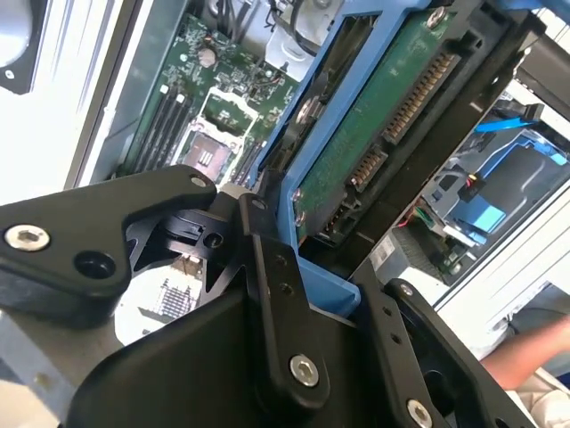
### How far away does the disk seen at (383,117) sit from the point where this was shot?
Estimated at 10.3 centimetres.

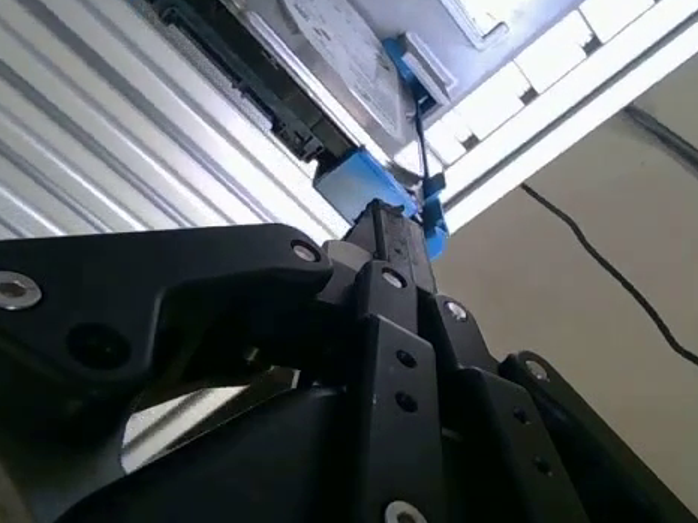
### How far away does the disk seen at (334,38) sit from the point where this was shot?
Estimated at 22.0 centimetres.

